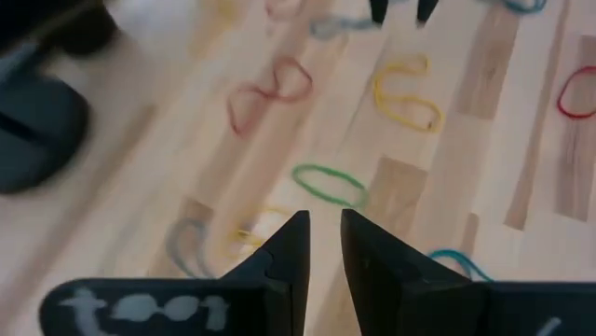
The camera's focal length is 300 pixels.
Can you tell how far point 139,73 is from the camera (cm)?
39.5 cm
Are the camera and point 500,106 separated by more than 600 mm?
No
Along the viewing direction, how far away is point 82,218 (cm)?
32.3 cm
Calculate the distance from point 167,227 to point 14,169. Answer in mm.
190 mm
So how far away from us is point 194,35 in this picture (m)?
0.409 m
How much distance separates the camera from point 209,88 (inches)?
14.5 in
